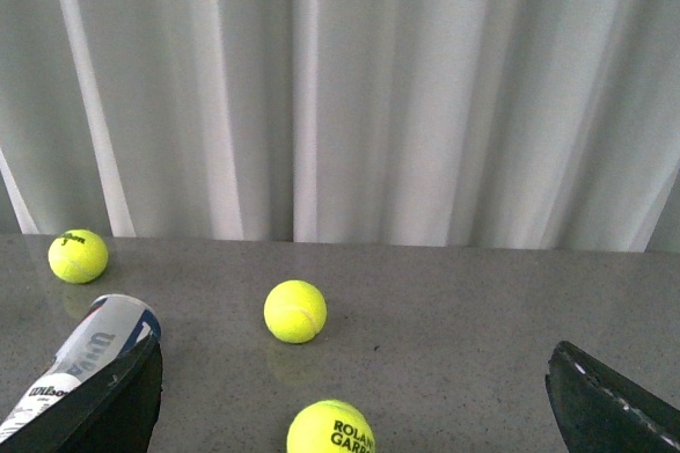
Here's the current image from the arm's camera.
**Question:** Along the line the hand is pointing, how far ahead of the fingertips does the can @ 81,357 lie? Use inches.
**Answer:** 8 inches

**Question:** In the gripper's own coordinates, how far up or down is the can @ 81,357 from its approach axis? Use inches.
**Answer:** down: 7 inches

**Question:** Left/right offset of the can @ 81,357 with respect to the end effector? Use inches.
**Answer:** left: 8 inches

